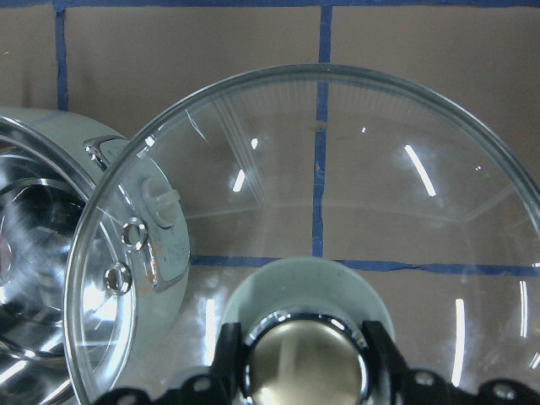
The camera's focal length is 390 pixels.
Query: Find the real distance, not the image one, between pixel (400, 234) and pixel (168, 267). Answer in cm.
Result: approximately 22.2 centimeters
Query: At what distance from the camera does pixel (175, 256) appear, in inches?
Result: approximately 10.6 inches
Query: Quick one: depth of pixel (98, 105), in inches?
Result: approximately 14.8 inches
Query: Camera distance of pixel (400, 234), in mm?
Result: approximately 374 millimeters
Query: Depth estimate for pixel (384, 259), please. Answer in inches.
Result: approximately 14.9 inches
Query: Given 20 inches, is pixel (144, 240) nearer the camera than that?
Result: yes
